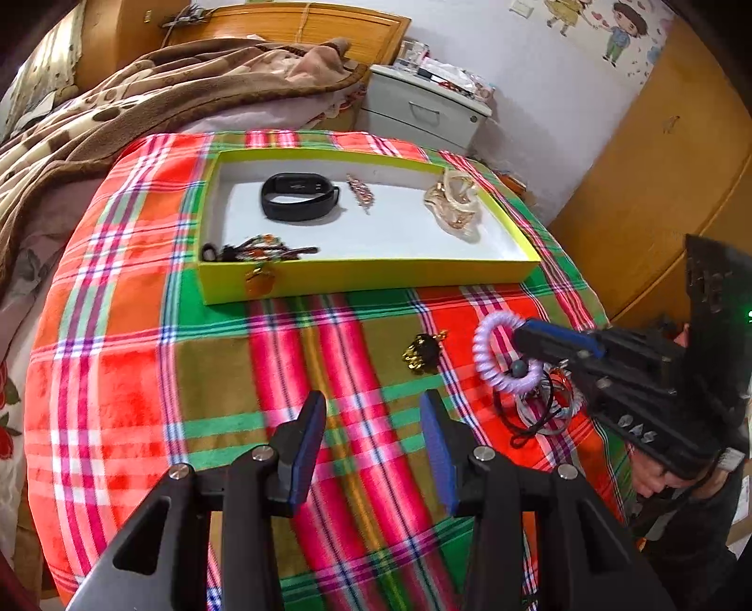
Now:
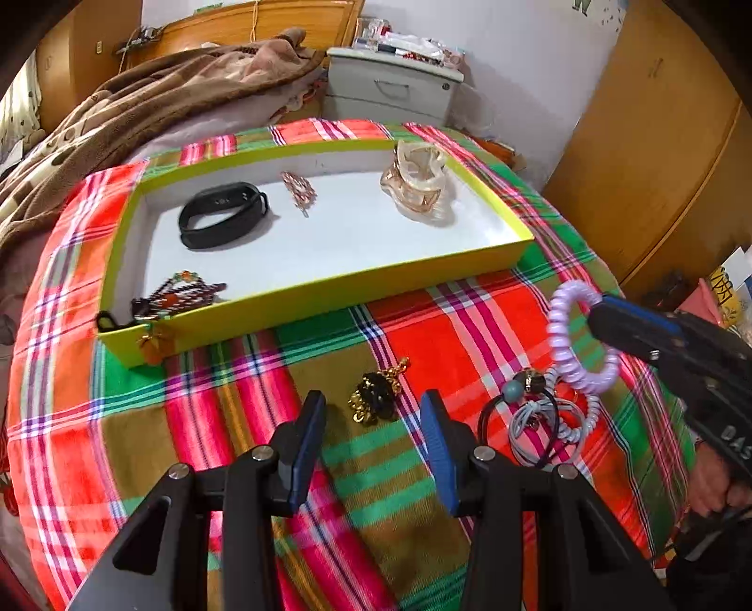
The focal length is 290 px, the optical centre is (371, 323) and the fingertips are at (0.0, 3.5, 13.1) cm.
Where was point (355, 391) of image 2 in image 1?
[409, 347]
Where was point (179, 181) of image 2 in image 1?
[255, 160]
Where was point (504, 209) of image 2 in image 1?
[519, 236]
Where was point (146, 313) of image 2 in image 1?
[241, 258]
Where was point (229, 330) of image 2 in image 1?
[315, 285]
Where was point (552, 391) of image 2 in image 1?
[548, 372]
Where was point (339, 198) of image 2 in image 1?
[392, 204]
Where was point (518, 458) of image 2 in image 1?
[522, 418]
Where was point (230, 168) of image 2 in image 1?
[301, 160]
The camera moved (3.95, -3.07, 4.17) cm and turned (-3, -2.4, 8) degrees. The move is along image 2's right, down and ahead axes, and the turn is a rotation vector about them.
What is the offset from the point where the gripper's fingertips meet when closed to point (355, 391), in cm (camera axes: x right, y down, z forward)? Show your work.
In image 1: (409, 347)
Lens distortion: small
Corrected for the turn = (409, 347) rotated by (3, 2.4, -8) degrees = (423, 326)
Shift in x = 423 − 355 = 68 px
Pixels from centre = 423 − 371 = 52 px
Depth = (focal length × move right − pixels from centre × move ahead) ÷ shift = (290 × 3.95 − 52 × 4.17) ÷ 68 = (1145.5 − 216.84) ÷ 68 = 928.66 ÷ 68 = 13.7 cm
Right of the camera = (x − centre x) × depth ÷ focal length = (355 − 371) × 13.7 ÷ 290 = -0.8 cm
Down from the camera = (y − centre y) × depth ÷ focal length = (391 − 323) × 13.7 ÷ 290 = 3.2 cm
From the fingertips = (right, down, depth) − fingertips = (-0.8, 3.2, 13.7) − (0.0, 3.5, 13.1) = (-0.8, -0.3, 0.6) cm
Is that point where the fingertips would close? maybe
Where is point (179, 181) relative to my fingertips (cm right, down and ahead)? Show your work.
In image 1: (255, 160)
Lens distortion: too large to triangulate
Depth ≈ 17.4 cm
Right of the camera ≈ -15.4 cm
Down from the camera ≈ -11.4 cm
From the fingertips = (right, down, depth) − fingertips = (-15.4, -11.4, 17.4) − (0.0, 3.5, 13.1) = (-15.4, -14.9, 4.3) cm
Is that point where the fingertips would close? no
